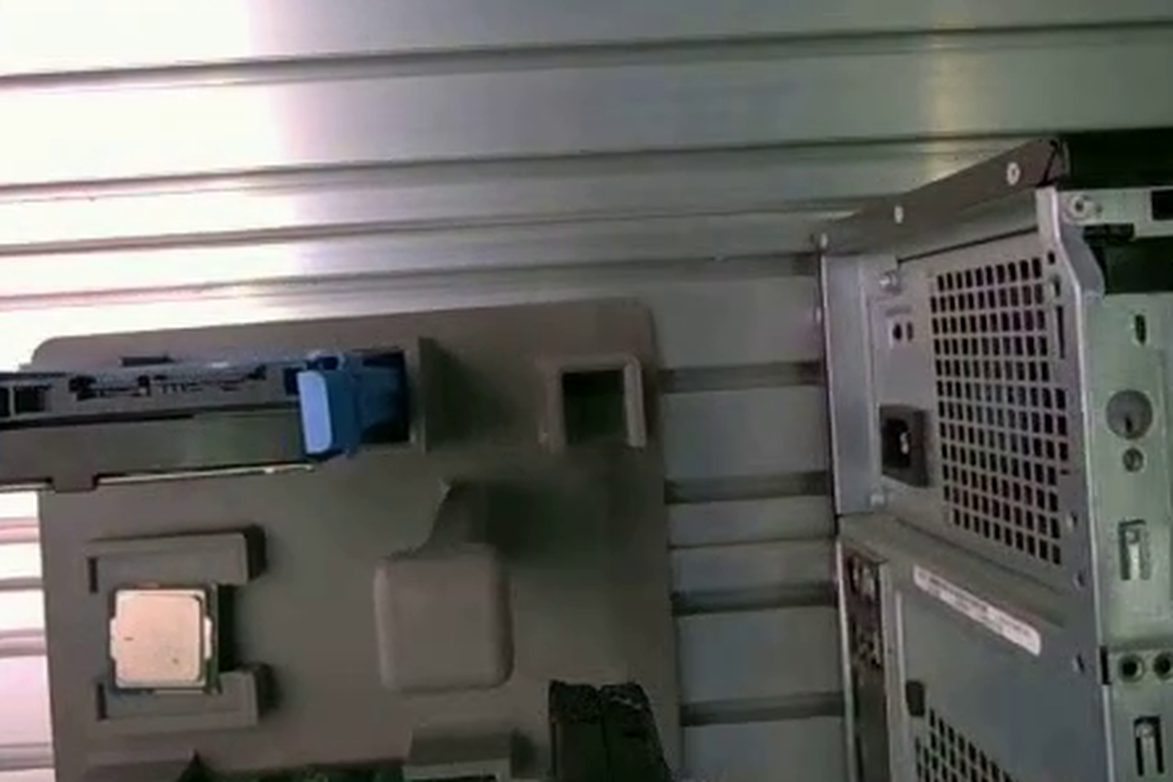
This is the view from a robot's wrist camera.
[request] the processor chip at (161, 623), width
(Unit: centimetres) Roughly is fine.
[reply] approximately 3 cm
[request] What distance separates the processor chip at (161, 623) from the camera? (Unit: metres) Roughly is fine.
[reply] approximately 0.35 m
